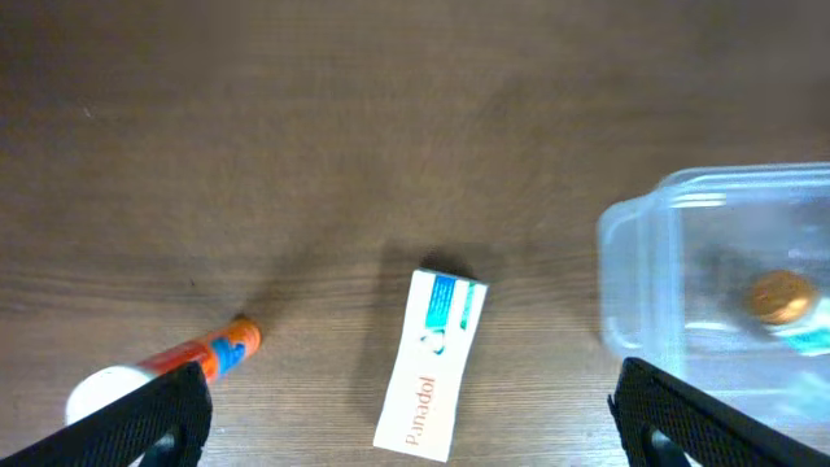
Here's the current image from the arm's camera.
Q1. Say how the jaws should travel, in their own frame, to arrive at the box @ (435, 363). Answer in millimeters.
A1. right by 13, down by 125, forward by 139

